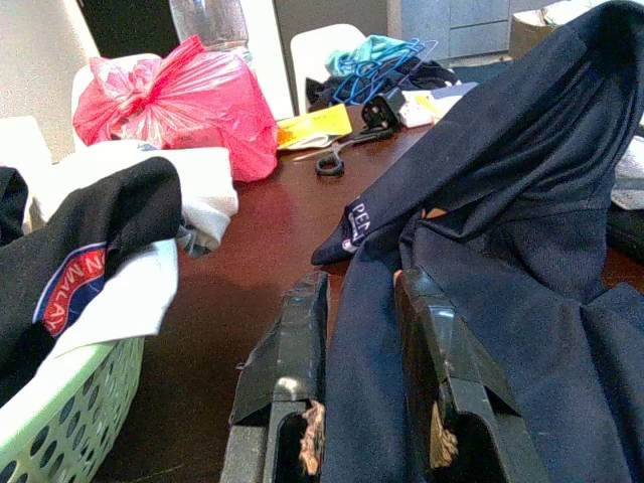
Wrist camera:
Depth-wise, which is further back, the basket shirt seen at (81, 252) or the navy garment seen at (523, 242)?
The navy garment.
Give me the range from the camera to the point at (356, 205). Give it in centimeters.
Around 24.9 cm.
Depth reading at the point at (89, 158) (centimeters)?
Around 19.9 cm.
The point at (561, 66) vs the point at (57, 325): is the first one nearer the camera?
No.
